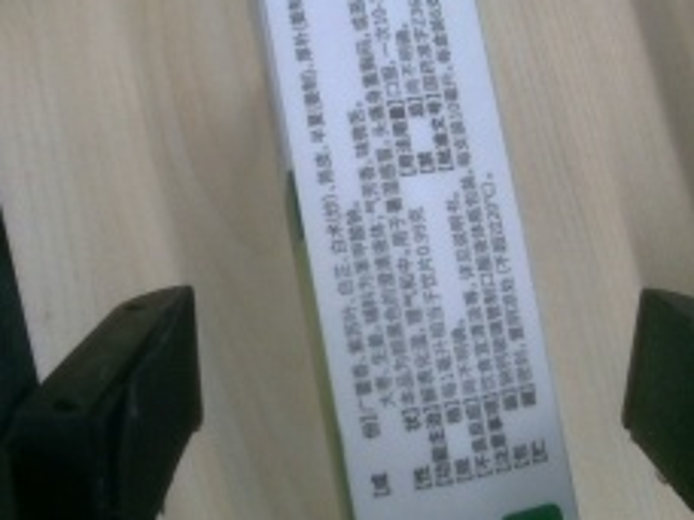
What's the distance to the spot at column 117, row 518 from the camera position?
[A] 4.5 centimetres [B] 11.3 centimetres [C] 7.1 centimetres
C
What's the distance to the spot at column 296, row 439 from the camera position?
[A] 8.0 centimetres [B] 16.9 centimetres
B
What's the distance to the spot at column 47, row 120 from the camera position?
[A] 17.2 centimetres [B] 36.2 centimetres
A
What's the distance to the spot at column 296, row 360 from the camera position?
[A] 8.0 centimetres [B] 17.0 centimetres [C] 3.8 centimetres [D] 36.2 centimetres
B
